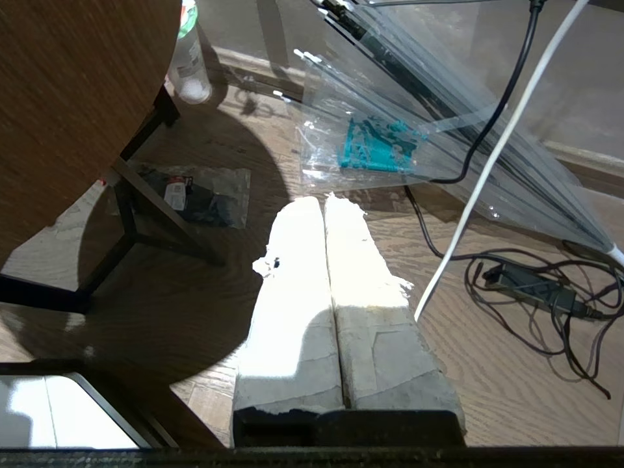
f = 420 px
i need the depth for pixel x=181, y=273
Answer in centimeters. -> 66.7 centimeters
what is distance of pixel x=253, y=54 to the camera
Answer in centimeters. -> 70.6 centimeters
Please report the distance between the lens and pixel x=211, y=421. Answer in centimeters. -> 61.9 centimeters
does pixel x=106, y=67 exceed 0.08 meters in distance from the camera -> yes
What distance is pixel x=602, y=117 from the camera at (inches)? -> 22.7 inches
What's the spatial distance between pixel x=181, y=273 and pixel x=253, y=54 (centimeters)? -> 38.8 centimeters
